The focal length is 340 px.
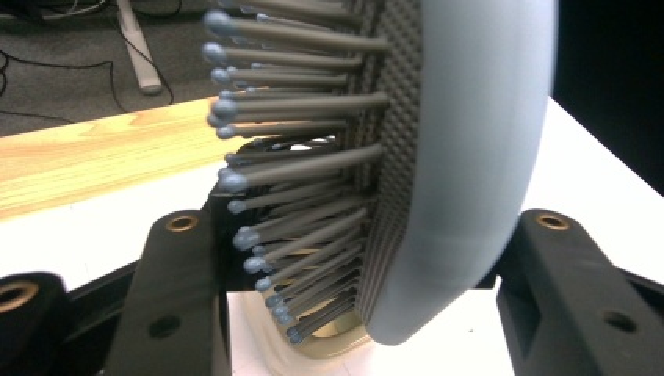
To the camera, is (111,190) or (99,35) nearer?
(111,190)

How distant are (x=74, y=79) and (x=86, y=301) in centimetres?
144.6

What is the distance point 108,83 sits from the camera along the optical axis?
1.187m

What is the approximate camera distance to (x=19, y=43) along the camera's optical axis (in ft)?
3.986

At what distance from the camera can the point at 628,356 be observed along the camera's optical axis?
0.158ft

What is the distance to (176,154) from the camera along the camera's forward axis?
30.1cm

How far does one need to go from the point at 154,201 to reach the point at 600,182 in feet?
1.433

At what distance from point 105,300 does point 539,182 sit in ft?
1.244

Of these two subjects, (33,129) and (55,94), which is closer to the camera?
(33,129)

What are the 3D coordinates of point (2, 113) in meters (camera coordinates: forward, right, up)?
(1.043, -1.018, 0.231)

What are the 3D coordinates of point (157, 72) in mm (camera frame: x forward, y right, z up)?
(1250, -647, 427)

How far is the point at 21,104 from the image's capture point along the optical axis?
3.526ft

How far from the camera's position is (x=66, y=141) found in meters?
0.288

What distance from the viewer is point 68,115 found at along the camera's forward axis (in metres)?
1.085

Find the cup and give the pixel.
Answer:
(313, 348)

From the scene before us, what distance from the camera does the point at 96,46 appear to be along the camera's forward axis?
127.9 centimetres

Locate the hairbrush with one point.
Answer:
(470,157)

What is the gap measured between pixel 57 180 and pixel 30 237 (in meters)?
0.062

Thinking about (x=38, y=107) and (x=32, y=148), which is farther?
(x=38, y=107)
